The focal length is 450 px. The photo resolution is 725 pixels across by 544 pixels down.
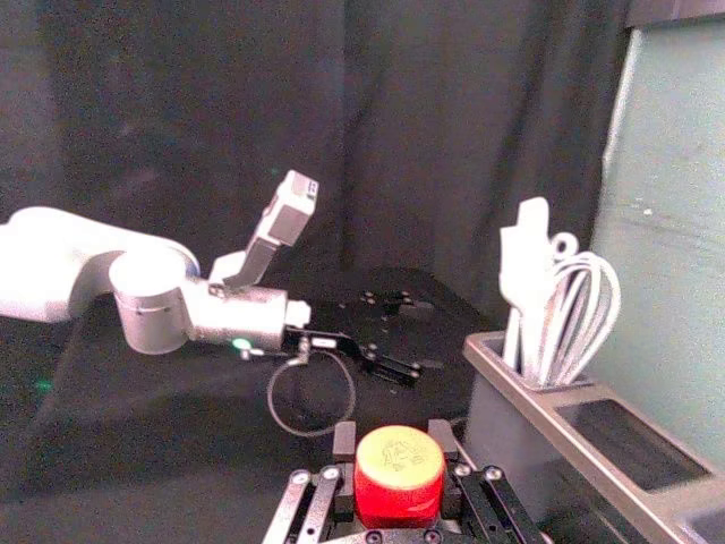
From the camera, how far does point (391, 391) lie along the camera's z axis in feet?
1.72

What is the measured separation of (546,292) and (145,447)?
1.223 ft

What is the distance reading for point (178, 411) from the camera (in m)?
0.46

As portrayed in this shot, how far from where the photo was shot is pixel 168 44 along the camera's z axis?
667 millimetres

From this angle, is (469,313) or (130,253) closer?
(130,253)

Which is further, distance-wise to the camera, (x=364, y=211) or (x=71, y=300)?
(x=364, y=211)

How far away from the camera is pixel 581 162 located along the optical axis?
32.50 inches

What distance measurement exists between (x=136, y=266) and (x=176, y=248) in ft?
0.15

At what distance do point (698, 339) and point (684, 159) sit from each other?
29.2 cm

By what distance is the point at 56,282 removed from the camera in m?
0.36

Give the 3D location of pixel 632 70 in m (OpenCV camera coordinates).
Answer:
(0.477, -0.357, 0.779)

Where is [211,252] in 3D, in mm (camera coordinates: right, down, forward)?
(-276, -38, 816)

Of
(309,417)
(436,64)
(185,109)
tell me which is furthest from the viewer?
(436,64)

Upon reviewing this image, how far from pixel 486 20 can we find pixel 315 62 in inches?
11.87

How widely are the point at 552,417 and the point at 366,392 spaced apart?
0.30 metres

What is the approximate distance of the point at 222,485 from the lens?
37.5 cm

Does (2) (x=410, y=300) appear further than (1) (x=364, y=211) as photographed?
No

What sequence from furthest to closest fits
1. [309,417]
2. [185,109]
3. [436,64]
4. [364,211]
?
[364,211], [436,64], [185,109], [309,417]

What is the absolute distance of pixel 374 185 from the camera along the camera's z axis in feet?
2.76

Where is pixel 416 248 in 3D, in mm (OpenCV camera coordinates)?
(111, -49, 913)

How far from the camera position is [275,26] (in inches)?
26.98

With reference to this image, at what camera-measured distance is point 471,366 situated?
1.944 feet

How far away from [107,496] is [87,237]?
0.22m
